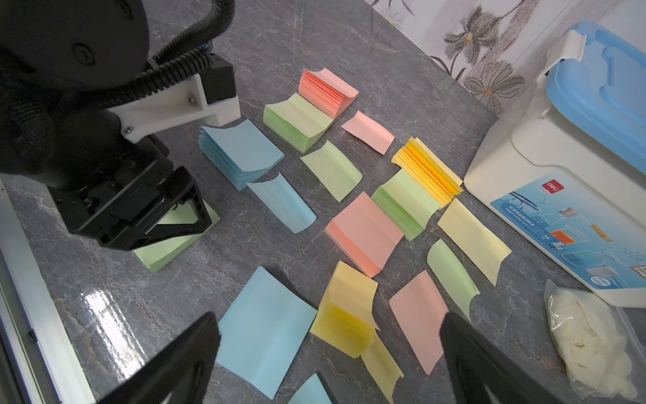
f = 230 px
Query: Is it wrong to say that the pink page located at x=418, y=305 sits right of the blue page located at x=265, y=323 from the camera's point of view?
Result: no
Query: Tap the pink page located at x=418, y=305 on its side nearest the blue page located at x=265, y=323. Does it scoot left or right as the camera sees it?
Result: right
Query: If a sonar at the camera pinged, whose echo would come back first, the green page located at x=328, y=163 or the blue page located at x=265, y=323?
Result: the blue page
